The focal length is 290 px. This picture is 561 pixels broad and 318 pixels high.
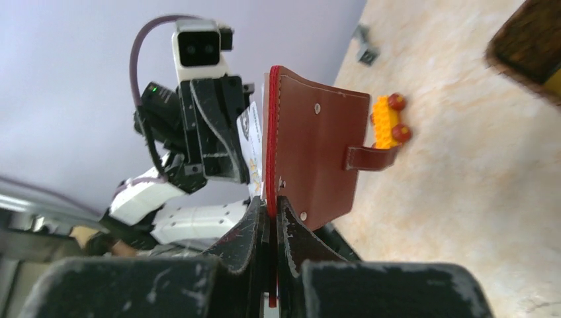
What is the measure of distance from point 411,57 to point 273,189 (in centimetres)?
45.5

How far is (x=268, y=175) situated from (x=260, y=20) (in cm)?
74.1

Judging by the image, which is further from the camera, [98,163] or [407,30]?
[98,163]

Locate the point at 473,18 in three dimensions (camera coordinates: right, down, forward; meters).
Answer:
(0.252, -0.186, 0.370)

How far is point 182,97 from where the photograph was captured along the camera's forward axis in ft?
0.926

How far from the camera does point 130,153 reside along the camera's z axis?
2.500ft

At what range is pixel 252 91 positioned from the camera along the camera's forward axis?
1.018ft

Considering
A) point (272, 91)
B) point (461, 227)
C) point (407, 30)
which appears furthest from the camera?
point (407, 30)

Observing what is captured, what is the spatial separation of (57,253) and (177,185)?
0.556m

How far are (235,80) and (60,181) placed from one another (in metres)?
0.721

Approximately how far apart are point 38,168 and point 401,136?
86.4cm

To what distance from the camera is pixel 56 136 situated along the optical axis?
2.355 feet

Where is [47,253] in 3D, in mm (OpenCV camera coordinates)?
(-612, 242, 743)

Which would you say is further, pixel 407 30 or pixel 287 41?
pixel 287 41

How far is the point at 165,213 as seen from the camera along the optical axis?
21.94 inches

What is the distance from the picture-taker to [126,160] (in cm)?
76.4

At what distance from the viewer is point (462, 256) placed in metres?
0.284

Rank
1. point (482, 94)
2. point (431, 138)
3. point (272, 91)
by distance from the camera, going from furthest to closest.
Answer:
point (431, 138) > point (482, 94) > point (272, 91)

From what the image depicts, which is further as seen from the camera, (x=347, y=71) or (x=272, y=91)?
(x=347, y=71)

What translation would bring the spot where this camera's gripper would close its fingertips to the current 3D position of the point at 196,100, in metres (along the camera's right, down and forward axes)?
(-0.076, -0.078, 0.122)

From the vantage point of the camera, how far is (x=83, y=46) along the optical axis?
0.678 m

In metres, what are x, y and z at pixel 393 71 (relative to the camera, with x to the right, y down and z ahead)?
(0.203, -0.162, 0.514)

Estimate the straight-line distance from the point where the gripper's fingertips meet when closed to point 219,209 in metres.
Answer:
0.419

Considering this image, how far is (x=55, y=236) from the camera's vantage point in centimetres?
67.0

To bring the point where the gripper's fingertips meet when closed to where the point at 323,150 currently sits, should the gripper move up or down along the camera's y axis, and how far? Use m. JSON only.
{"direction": "up", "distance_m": 0.027}

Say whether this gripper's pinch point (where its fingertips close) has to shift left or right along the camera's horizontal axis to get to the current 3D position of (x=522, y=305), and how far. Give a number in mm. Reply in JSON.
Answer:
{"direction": "right", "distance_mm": 196}

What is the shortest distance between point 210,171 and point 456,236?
10.34 inches
